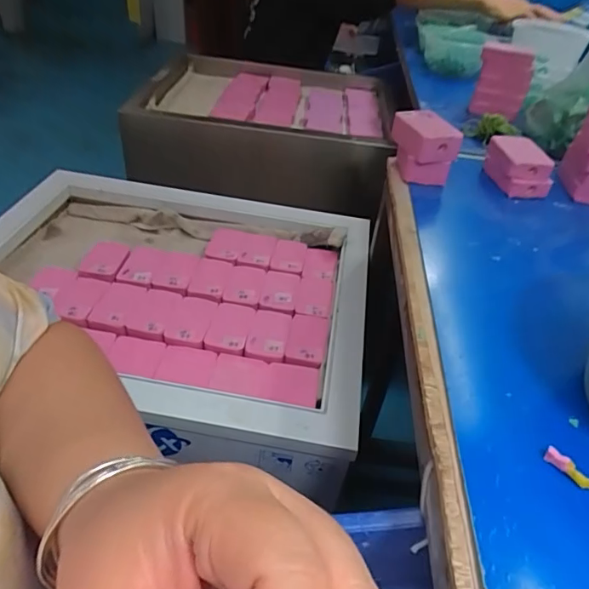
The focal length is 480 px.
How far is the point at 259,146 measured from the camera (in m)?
0.84

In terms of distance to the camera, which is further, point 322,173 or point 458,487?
point 322,173

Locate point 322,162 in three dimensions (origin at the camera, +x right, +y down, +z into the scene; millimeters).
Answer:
(50, -238, 856)

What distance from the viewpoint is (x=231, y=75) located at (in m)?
1.09

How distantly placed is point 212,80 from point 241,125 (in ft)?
1.24

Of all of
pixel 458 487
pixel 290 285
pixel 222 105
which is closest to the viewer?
pixel 458 487

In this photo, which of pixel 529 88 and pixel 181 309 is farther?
pixel 529 88

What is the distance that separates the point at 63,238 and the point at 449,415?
0.61 metres

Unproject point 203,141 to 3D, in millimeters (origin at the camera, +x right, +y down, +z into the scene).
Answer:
(-159, -266, 828)

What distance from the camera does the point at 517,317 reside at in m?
0.36

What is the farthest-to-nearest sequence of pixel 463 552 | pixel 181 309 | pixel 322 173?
pixel 322 173 → pixel 181 309 → pixel 463 552

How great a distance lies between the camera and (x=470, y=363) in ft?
1.03

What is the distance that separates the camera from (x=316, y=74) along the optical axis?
109.7 centimetres

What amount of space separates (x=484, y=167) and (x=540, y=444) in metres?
0.36

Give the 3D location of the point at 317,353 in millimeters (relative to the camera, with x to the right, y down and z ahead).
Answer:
(26, 67, 539)

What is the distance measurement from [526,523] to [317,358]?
31.5cm

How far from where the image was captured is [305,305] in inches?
23.43

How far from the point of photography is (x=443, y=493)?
249 mm

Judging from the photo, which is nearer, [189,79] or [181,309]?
[181,309]

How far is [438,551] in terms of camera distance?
9.94 inches

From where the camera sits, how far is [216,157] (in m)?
0.85

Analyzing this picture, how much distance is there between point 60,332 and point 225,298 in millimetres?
299
